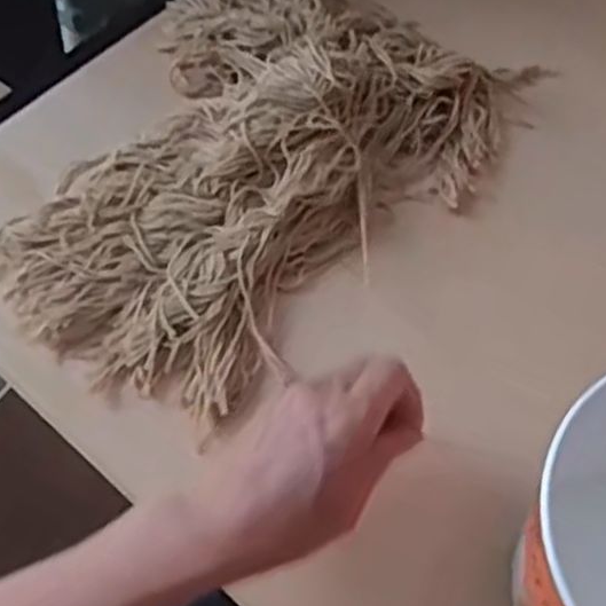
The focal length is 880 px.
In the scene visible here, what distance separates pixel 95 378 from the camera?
531 millimetres

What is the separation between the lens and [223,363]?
0.527 meters

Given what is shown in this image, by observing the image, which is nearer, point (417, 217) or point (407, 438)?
point (407, 438)

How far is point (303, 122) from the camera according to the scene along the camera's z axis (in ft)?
1.888

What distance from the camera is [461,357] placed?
0.566 m

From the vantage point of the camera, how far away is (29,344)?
53.6 centimetres

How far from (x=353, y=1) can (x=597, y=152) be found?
0.710 feet

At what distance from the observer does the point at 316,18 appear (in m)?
0.642

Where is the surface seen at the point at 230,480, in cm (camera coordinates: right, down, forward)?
(-3.3, 8.1, 40.1)

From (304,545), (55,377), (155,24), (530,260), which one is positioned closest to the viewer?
(304,545)

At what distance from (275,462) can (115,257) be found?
21.1 cm

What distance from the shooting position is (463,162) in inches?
23.91

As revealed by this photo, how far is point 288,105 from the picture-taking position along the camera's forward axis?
57.7 centimetres

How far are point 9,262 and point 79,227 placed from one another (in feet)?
0.160

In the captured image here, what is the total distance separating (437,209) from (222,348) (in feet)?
0.589

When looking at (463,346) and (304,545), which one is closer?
(304,545)

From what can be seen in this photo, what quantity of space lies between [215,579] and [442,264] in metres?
0.283

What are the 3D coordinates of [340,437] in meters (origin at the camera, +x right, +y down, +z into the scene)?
(0.017, 0.061, 0.402)

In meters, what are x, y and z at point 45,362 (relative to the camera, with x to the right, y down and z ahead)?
(-0.155, 0.036, 0.538)

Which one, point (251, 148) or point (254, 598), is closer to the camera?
point (254, 598)

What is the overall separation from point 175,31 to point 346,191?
202 mm

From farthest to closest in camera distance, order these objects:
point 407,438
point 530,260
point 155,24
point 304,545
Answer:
1. point 155,24
2. point 530,260
3. point 407,438
4. point 304,545

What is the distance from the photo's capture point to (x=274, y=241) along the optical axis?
557 mm
